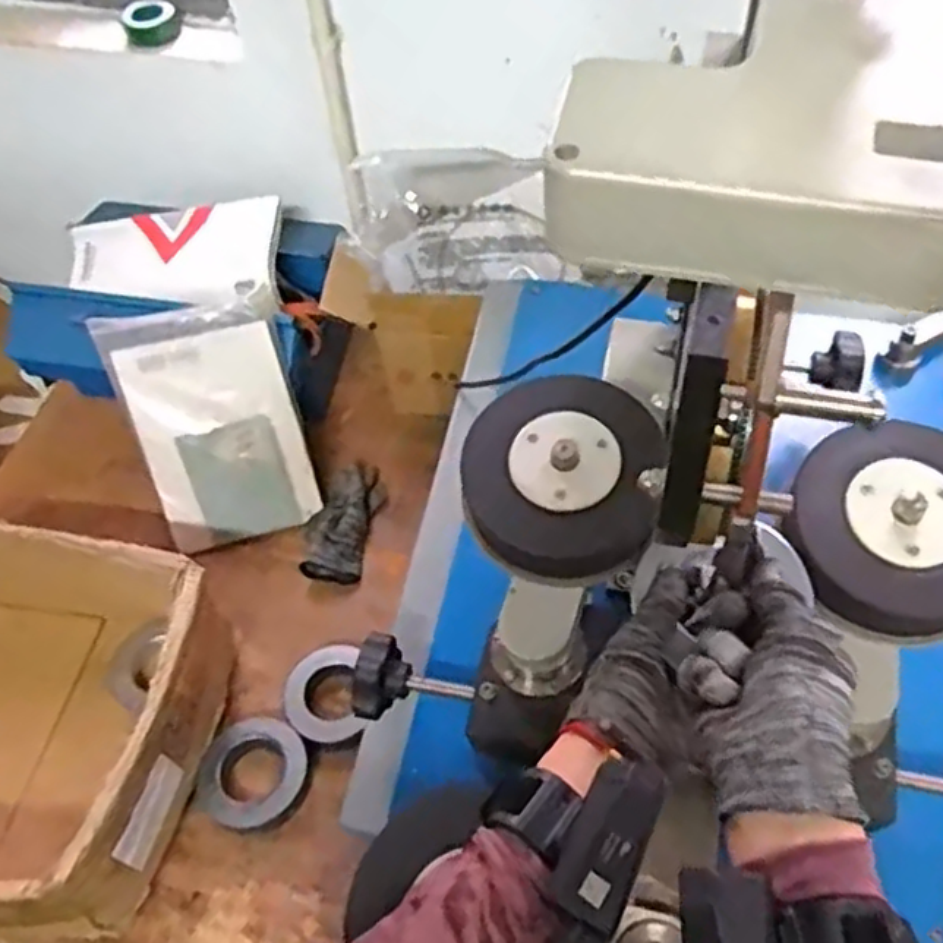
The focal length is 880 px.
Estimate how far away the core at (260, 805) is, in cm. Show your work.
Opposite edges: (253, 717), (253, 831)
Actual size ≈ 11.3 cm
Size in pixels = 831 - 717 = 114 px
Depth = focal length · actual size / size in pixels = 880 · 11.3 / 114 = 87.2 cm
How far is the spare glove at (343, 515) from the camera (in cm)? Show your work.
Opposite edges: (363, 461), (323, 581)
Actual size ≈ 15.2 cm
Size in pixels = √((363 - 323)² + (581 - 461)²) = 126 px
Depth = focal length · actual size / size in pixels = 880 · 15.2 / 126 = 106.2 cm
